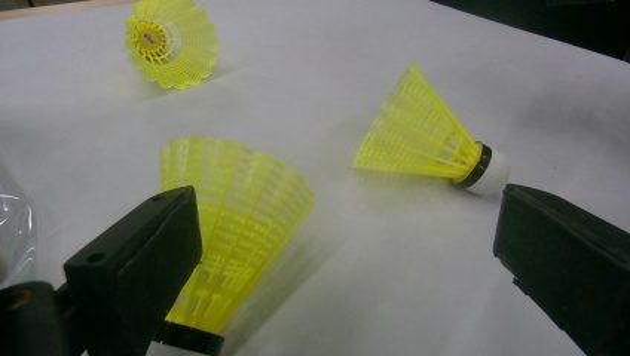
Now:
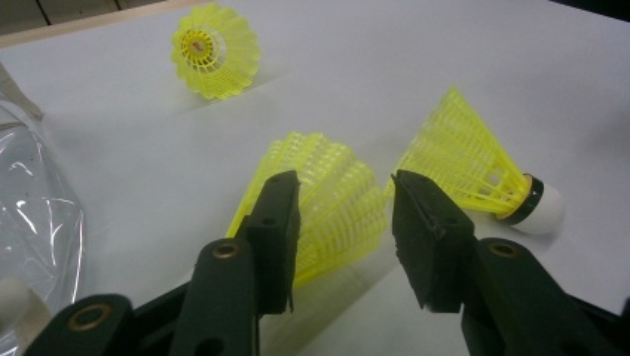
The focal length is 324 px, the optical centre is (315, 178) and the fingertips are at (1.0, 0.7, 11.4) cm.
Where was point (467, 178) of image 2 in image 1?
[429, 143]
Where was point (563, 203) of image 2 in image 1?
[508, 165]
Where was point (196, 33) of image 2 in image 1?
[148, 24]
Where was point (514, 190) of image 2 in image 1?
[469, 154]
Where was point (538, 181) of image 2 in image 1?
[487, 147]
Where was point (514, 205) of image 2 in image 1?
[469, 168]
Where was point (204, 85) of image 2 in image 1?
[159, 76]
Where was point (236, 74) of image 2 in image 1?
[194, 66]
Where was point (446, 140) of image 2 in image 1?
[411, 107]
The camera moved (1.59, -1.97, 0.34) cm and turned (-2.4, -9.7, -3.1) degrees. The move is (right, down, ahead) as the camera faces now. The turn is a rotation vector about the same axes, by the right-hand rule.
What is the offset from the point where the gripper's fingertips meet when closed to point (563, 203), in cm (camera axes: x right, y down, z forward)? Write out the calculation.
In image 1: (508, 165)
Lens distortion: small
Corrected for the turn = (508, 165) rotated by (2.4, 9.7, 3.1) degrees = (593, 162)
Shift in y = 162 - 203 = -41 px
Pixels from centre = 162 - 178 = -16 px
Depth = (focal length * move down - pixels from centre * move ahead) / shift = (324 * (-1.97) - (-16) * 0.34) / (-41) = (-638.28 - (-5.44)) / (-41) = -632.84 / (-41) = 15.4 cm
Right of the camera ≈ 12.0 cm
Down from the camera ≈ 1.2 cm
Offset = (right, down, depth) - fingertips = (12.0, 1.2, 15.4) - (1.0, 0.7, 11.4) = (11.0, 0.5, 4.0) cm
Between the fingers? no
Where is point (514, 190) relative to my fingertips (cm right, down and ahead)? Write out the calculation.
In image 1: (469, 154)
Lens distortion: small
Corrected for the turn = (469, 154) rotated by (2.4, 9.7, 3.1) degrees = (545, 148)
Shift in y = 148 - 190 = -42 px
Pixels from centre = 148 - 178 = -30 px
Depth = (focal length * move down - pixels from centre * move ahead) / shift = (324 * (-1.97) - (-30) * 0.34) / (-42) = (-638.28 - (-10.2)) / (-42) = -628.08 / (-42) = 15.0 cm
Right of the camera = (x - centre x) * depth / focal length = (514 - 315) * 15.0 / 324 = 9.2 cm
Down from the camera = (y - centre y) * depth / focal length = (190 - 178) * 15.0 / 324 = 0.6 cm
Offset = (right, down, depth) - fingertips = (9.2, 0.6, 15.0) - (1.0, 0.7, 11.4) = (8.2, -0.1, 3.6) cm
Between the fingers? no
